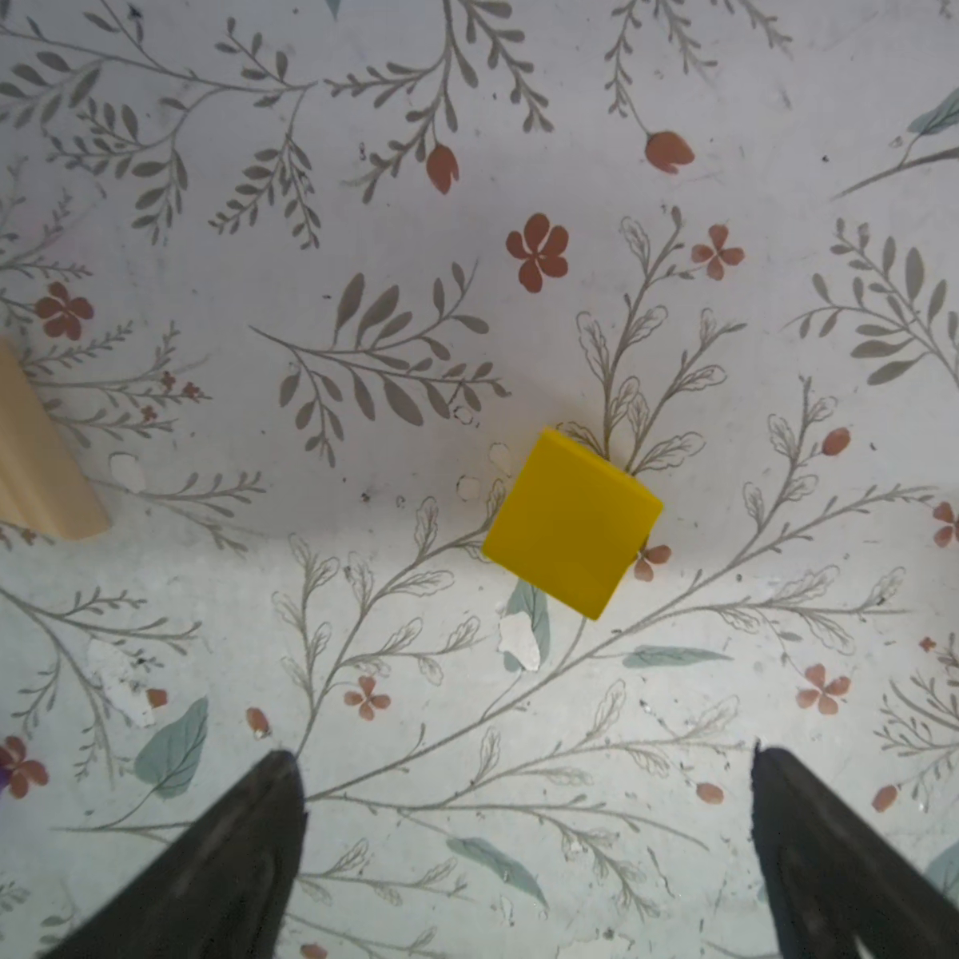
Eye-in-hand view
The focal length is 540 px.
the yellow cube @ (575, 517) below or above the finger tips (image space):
above
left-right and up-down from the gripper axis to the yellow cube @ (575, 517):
right 1.0 cm, then up 2.7 cm
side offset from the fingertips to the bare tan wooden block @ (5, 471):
left 13.1 cm
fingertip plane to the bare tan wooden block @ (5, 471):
6.2 cm
